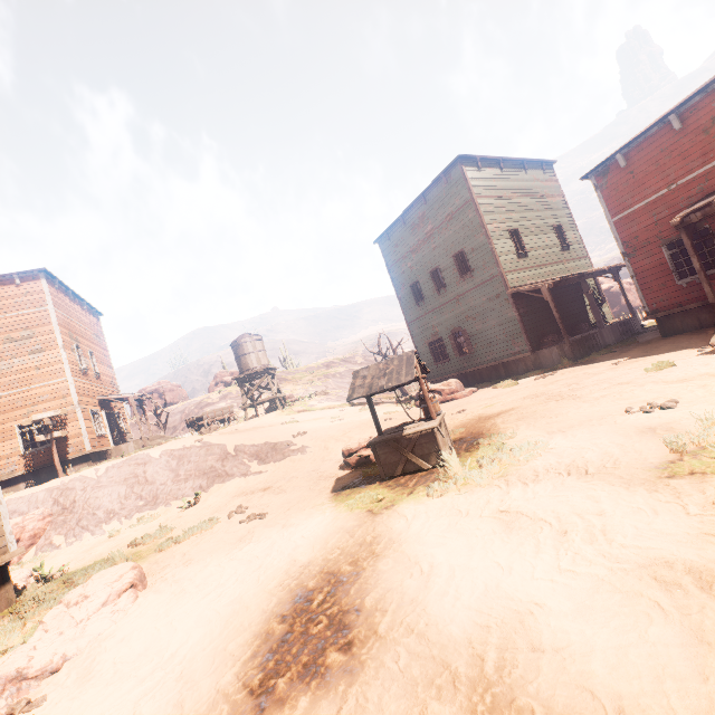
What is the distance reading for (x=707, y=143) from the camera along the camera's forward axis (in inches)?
435

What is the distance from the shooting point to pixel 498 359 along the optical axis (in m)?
18.5

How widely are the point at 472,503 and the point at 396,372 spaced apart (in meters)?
3.09

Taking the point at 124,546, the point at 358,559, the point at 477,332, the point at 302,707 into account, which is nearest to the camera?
the point at 302,707

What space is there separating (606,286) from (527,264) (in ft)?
95.1

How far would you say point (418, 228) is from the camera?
21.1 meters

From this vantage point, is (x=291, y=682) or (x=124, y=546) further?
(x=124, y=546)

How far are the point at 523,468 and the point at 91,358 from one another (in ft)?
87.4

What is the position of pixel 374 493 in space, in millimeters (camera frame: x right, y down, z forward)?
(307, 2410, 6348)

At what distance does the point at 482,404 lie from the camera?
12.8 metres

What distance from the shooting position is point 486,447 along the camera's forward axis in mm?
6801

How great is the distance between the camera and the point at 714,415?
479 centimetres

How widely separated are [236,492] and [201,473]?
267cm

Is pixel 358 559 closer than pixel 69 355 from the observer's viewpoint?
Yes

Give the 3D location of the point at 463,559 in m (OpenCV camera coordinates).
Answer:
(1.07, 2.05, 3.63)

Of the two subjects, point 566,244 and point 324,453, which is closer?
point 324,453

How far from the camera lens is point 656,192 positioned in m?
12.6

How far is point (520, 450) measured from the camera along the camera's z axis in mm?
5973

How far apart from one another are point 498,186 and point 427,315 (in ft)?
25.9

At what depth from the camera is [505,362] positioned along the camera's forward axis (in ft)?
60.2

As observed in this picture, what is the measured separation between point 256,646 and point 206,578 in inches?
101

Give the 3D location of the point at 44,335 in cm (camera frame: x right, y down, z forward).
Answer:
(-1660, -115, 1894)

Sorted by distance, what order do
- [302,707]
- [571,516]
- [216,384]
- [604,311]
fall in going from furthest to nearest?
[216,384], [604,311], [571,516], [302,707]
